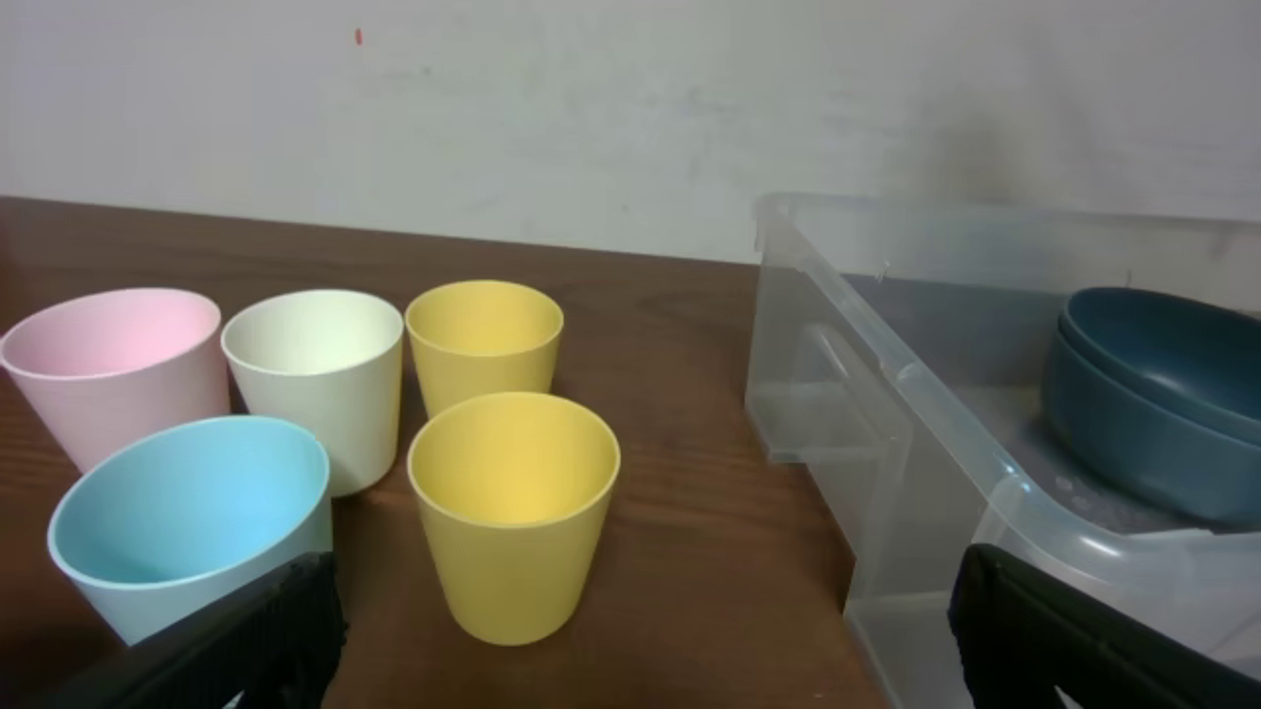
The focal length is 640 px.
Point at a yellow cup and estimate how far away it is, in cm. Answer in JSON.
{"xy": [515, 455], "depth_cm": 27.3}
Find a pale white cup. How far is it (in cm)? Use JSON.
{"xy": [312, 341], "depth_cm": 32.5}
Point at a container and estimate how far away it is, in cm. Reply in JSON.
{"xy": [913, 294], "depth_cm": 40.8}
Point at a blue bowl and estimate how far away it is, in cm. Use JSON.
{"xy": [1167, 459], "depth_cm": 33.9}
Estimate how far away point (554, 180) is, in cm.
56.9
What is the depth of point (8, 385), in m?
0.362
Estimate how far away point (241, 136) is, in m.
0.547
